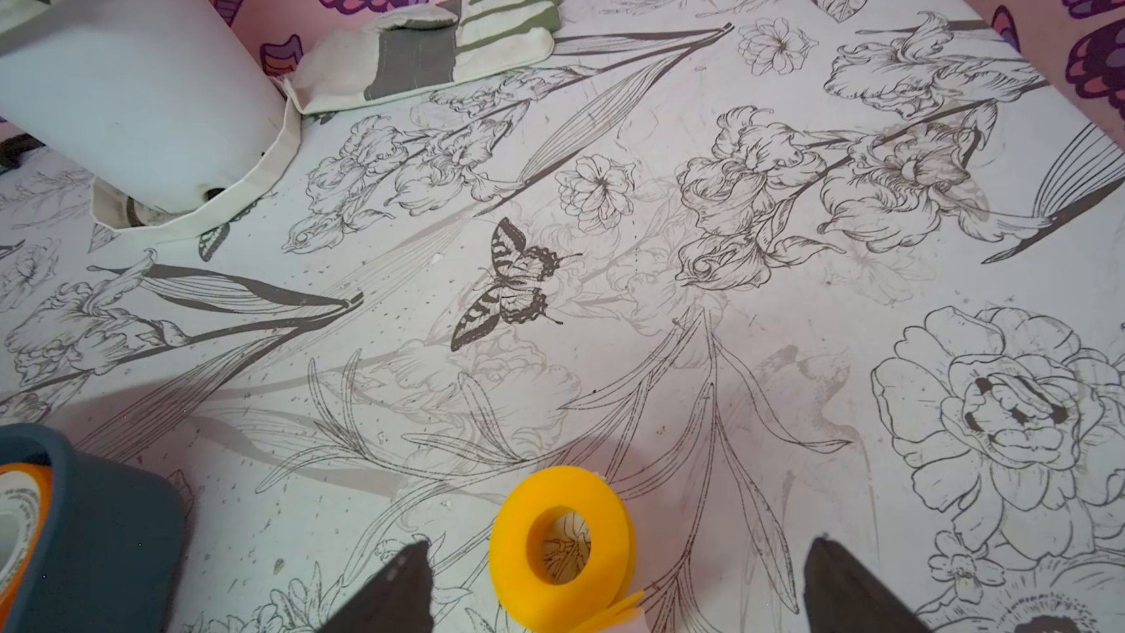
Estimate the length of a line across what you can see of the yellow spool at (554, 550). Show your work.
Actual size: about 5.9 cm
Edges: (495, 586), (626, 508)
Apparent size = sqrt((626 - 495)^2 + (586 - 508)^2) = 152 px
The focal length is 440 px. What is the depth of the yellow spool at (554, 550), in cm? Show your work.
Distance from the camera = focal length * actual size / apparent size = 440 * 5.9 / 152 = 17.1 cm
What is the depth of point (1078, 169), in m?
0.249
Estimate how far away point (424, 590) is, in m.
0.093
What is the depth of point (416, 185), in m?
0.326
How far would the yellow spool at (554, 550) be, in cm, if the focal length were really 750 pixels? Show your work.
Distance from the camera = focal length * actual size / apparent size = 750 * 5.9 / 152 = 29.1 cm
